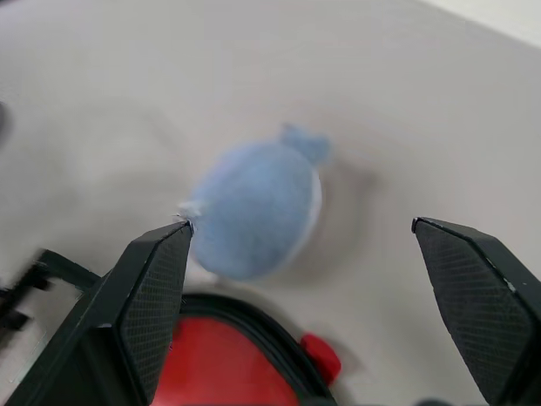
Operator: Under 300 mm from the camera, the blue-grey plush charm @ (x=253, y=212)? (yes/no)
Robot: Yes.
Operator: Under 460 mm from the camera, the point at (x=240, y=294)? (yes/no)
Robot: Yes.
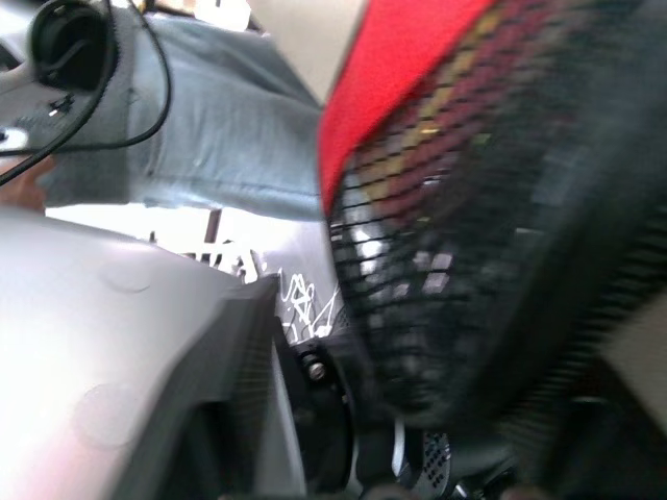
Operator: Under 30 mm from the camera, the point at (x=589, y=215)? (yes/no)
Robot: No.
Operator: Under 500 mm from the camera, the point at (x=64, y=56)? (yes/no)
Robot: Yes.
